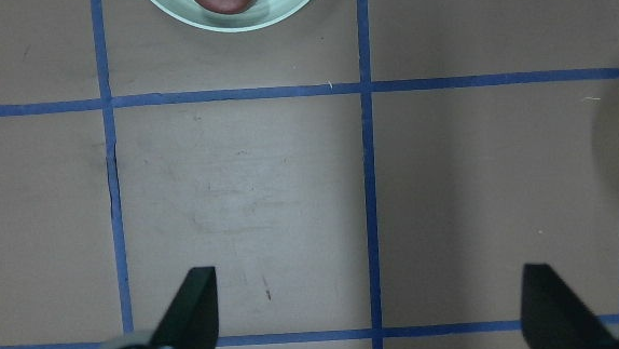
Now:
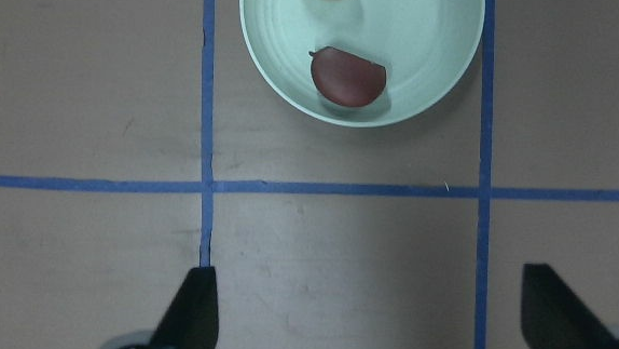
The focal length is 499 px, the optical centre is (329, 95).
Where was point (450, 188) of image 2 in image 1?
[333, 86]
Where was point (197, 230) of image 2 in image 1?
[102, 144]
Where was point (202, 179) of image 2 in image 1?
[101, 96]
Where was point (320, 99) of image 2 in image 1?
[200, 10]
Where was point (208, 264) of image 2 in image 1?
[116, 174]
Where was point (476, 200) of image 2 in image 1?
[358, 95]
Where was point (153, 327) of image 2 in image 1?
[72, 236]
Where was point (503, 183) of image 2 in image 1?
[382, 77]
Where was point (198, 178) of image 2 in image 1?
[98, 96]
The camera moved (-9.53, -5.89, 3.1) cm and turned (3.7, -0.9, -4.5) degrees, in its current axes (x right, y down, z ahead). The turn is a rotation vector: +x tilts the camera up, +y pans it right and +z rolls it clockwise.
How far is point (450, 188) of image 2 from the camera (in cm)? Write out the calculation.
Match in image 1: (333, 86)
Lens distortion: small
Corrected for the turn = (333, 86) rotated by (-3.7, 0.9, 4.5) degrees = (340, 119)
Shift in x = 340 − 450 = -110 px
Pixels from centre = 340 − 329 = 11 px
Depth = (focal length × move right − pixels from centre × move ahead) / shift = (499 × (-9.53) − 11 × 3.1) / (-110) = (-4755.47 − 34.1) / (-110) = -4789.57 / (-110) = 43.5 cm
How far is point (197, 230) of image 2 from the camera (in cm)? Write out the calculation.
Match in image 1: (102, 144)
Lens distortion: small
Corrected for the turn = (102, 144) rotated by (-3.7, 0.9, 4.5) degrees = (105, 159)
Shift in x = 105 − 197 = -92 px
Pixels from centre = 105 − 329 = -224 px
Depth = (focal length × move right − pixels from centre × move ahead) / shift = (499 × (-9.53) − (-224) × 3.1) / (-92) = (-4755.47 − (-694.4)) / (-92) = -4061.07 / (-92) = 44.1 cm
